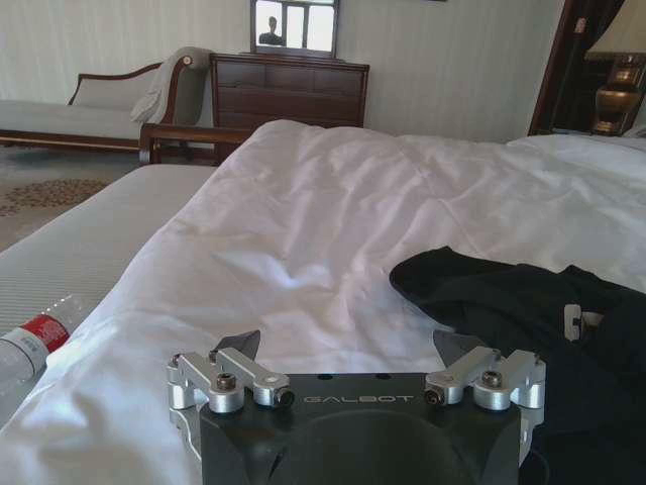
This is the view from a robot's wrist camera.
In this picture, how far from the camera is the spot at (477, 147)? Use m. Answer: 1.47 meters
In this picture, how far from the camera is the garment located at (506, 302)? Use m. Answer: 0.36 meters
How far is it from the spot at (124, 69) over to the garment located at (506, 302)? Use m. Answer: 3.76 meters
